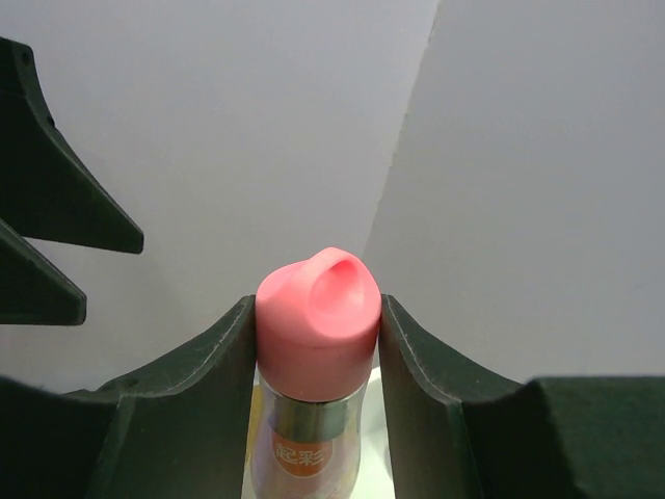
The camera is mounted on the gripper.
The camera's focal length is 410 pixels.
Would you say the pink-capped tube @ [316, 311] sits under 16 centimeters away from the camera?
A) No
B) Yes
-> B
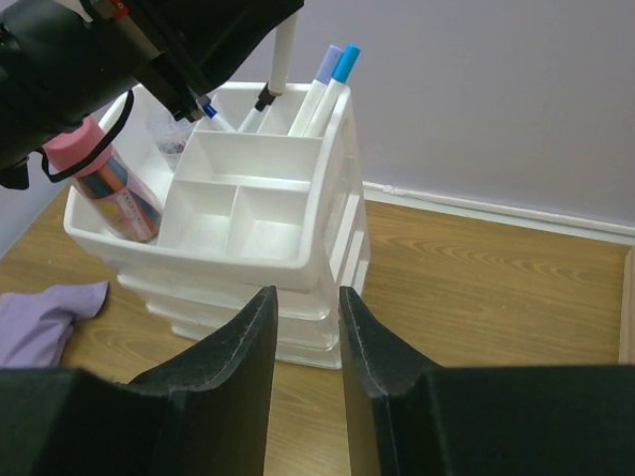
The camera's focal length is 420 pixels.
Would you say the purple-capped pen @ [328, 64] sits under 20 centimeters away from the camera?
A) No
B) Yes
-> A
